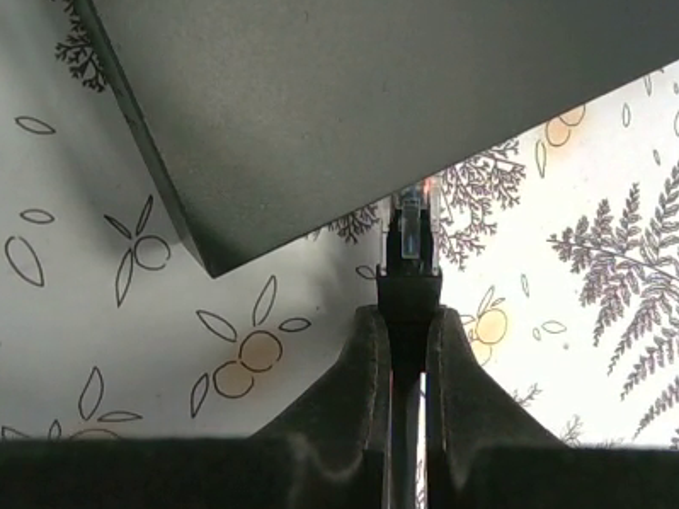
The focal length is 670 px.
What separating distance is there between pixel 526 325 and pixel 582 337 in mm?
22

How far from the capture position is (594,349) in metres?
0.189

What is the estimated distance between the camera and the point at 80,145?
12.1cm

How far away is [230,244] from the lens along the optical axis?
0.108 metres

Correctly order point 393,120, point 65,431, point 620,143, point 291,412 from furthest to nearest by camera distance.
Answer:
1. point 620,143
2. point 65,431
3. point 393,120
4. point 291,412

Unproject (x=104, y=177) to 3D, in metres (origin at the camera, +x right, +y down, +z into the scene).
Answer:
(-0.041, -0.014, 0.124)

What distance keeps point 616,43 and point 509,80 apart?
0.027 m

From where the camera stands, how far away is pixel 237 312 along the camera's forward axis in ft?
0.461

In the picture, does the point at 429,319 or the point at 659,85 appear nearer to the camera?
the point at 429,319

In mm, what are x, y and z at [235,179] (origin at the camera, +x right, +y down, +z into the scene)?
(-16, -12, 105)

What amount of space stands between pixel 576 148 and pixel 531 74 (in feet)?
0.173

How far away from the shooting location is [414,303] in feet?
0.439

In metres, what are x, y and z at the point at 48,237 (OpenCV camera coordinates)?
(-0.050, -0.003, 0.123)

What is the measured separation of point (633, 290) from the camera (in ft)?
0.621

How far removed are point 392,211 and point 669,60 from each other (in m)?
0.067

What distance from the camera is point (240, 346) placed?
143mm

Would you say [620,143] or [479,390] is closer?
[479,390]

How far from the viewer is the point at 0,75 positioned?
0.372 feet

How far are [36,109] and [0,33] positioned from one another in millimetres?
13

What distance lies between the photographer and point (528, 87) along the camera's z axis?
0.121m

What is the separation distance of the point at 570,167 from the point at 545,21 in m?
0.057

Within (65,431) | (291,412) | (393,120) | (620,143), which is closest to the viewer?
(291,412)

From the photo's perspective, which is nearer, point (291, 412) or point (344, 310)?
point (291, 412)
